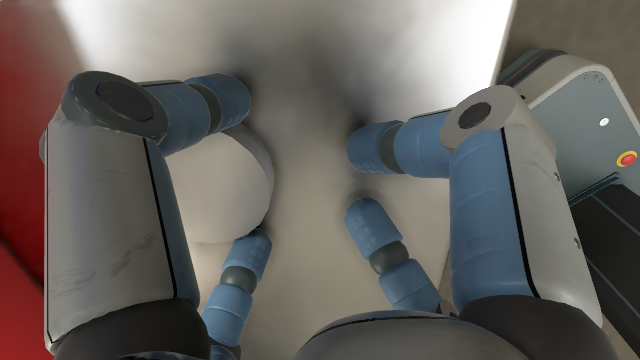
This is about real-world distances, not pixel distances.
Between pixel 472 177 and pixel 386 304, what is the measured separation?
0.181m

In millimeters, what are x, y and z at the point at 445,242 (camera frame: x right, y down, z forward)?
(76, 38, 190)

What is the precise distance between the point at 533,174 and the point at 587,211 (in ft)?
3.506

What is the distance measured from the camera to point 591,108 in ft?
2.508

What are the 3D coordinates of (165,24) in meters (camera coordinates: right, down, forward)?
(-0.061, -0.062, 0.125)

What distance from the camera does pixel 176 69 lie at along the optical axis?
135 mm

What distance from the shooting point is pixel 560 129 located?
2.609 feet

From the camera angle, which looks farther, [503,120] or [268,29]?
[268,29]

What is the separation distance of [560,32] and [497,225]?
115.2 centimetres

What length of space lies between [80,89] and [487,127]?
0.091 meters

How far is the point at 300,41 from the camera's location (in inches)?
5.05

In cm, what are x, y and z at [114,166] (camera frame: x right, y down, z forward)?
(-3.9, -0.3, 6.0)

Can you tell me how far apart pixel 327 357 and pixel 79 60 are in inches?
6.28

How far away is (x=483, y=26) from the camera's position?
0.125 m

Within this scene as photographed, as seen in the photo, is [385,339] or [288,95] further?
[288,95]

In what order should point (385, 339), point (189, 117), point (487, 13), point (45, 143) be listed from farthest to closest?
point (487, 13), point (189, 117), point (45, 143), point (385, 339)

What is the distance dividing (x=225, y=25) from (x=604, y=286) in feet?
3.254

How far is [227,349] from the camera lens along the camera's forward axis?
0.131 metres

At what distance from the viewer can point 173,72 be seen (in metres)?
0.135

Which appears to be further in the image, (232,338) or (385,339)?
(232,338)

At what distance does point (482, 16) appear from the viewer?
0.123m

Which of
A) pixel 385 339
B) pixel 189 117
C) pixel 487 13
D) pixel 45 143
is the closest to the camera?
pixel 385 339

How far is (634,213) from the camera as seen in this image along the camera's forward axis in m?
0.783
